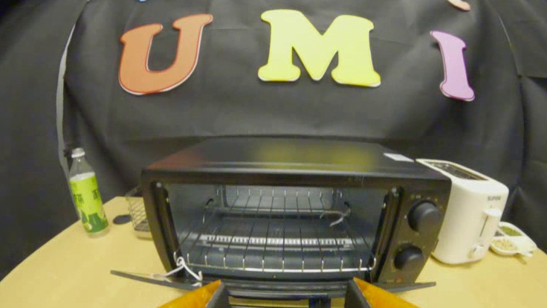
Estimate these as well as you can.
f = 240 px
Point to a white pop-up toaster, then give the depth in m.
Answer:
(470, 216), 0.257 meters
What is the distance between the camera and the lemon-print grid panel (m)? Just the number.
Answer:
Not found.
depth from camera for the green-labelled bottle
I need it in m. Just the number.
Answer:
0.361
